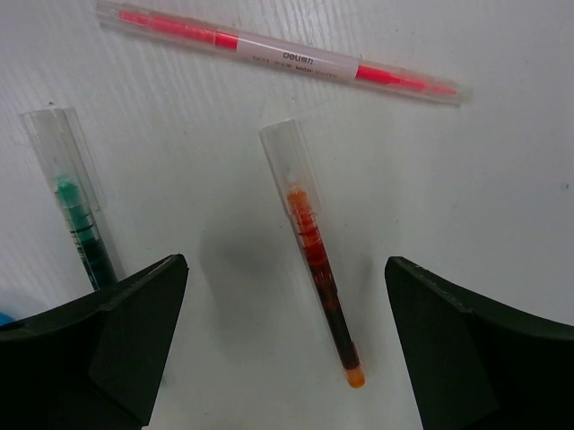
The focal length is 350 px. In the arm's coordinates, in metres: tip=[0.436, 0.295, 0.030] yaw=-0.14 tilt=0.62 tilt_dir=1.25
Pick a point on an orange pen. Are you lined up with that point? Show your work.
Orange pen: pixel (316, 270)
Going straight down, the gripper lands at: (279, 247)
Offset right in the picture ≈ 0.017 m
Offset up in the picture ≈ -0.010 m
Picture right, in the arm's axes = (cos(yaw), sin(yaw)) = (cos(-0.14), sin(-0.14)) = (0.990, -0.140)
Picture up, in the arm's axes = (-sin(yaw), cos(yaw)) = (0.140, 0.990)
Move = offset right · picture right + offset up · picture up = 0.017 · (0.990, -0.140) + (-0.010) · (0.140, 0.990) = (0.015, -0.012) m
Target = tip + move = (0.436, 0.295) + (0.015, -0.012) = (0.451, 0.283) m
Length of the move = √(0.015² + (-0.012)²) = 0.019 m
Lined up (within 0.02 m)? 0.019 < 0.02, so yes
